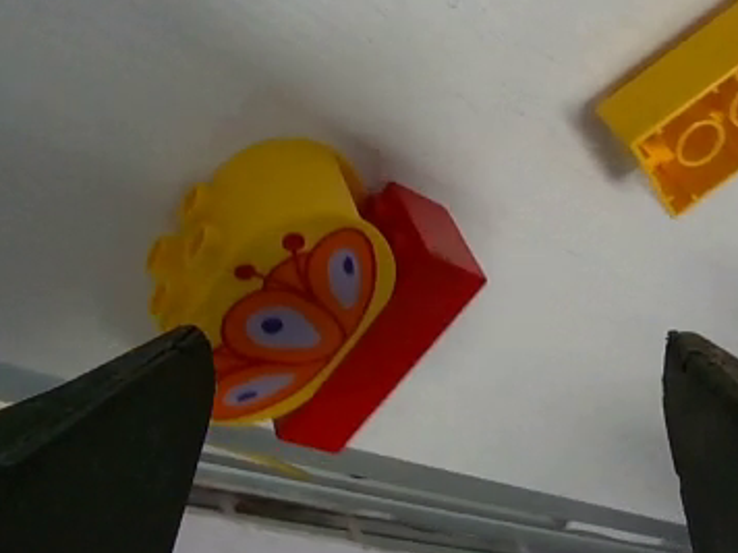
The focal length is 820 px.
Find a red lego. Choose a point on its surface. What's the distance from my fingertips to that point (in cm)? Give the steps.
Where the fingertips would meet: at (434, 348), depth ~ 14.9 cm
Red lego: at (440, 274), depth ~ 18.6 cm
Forward = object depth - fingertip depth = 18.6 - 14.9 = 3.7 cm
Right of the fingertips ~ 0.0 cm
Down from the fingertips ~ -1.3 cm
Total distance = sqrt(forward**2 + right**2 + down**2) = sqrt(3.7**2 + 0.0**2 + (-1.3)**2) = 3.9 cm
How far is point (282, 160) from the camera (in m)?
0.18
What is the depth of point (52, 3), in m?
0.15
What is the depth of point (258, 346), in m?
0.18
